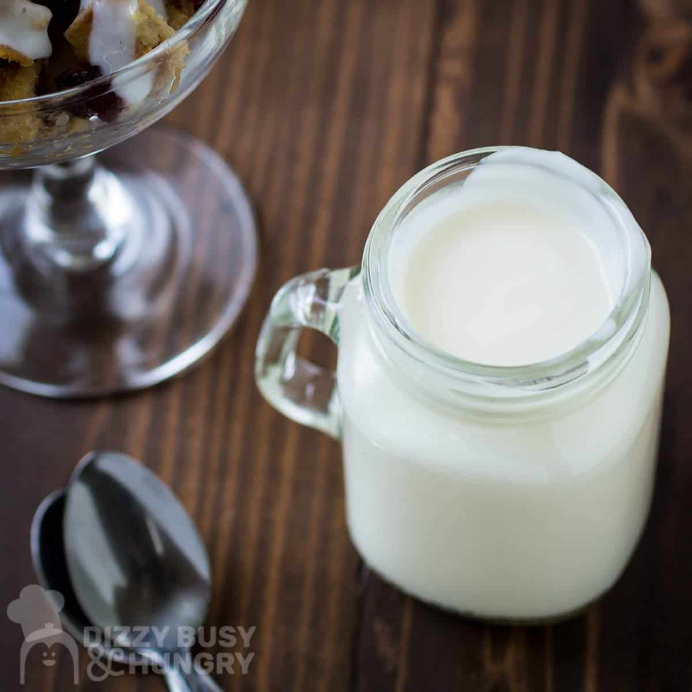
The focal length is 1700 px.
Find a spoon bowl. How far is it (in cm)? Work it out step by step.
Pixel: (134, 552)
Endpoints: (90, 452), (175, 649)
Apparent size = sqrt((175 - 90)^2 + (649 - 452)^2) = 215 px
Actual size: about 4.8 cm
Depth = focal length * actual size / apparent size = 1700 * 4.8 / 215 = 38.0 cm
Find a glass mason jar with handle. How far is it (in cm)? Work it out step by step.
Pixel: (477, 428)
Endpoints: (335, 272), (622, 570)
Apparent size = sqrt((622 - 335)^2 + (570 - 272)^2) = 414 px
Actual size: about 8.0 cm
Depth = focal length * actual size / apparent size = 1700 * 8.0 / 414 = 32.9 cm
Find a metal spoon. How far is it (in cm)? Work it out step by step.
Pixel: (61, 575)
Endpoints: (36, 511), (104, 661)
Apparent size = sqrt((104 - 36)^2 + (661 - 511)^2) = 165 px
Actual size: about 3.7 cm
Depth = focal length * actual size / apparent size = 1700 * 3.7 / 165 = 38.1 cm
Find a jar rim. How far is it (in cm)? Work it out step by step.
Pixel: (508, 374)
Endpoints: (363, 269), (645, 314)
Apparent size = sqrt((645 - 363)^2 + (314 - 269)^2) = 286 px
Actual size: about 5.2 cm
Depth = focal length * actual size / apparent size = 1700 * 5.2 / 286 = 30.9 cm
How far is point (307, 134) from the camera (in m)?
0.436
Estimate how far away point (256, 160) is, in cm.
43.7
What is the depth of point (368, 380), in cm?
33.1
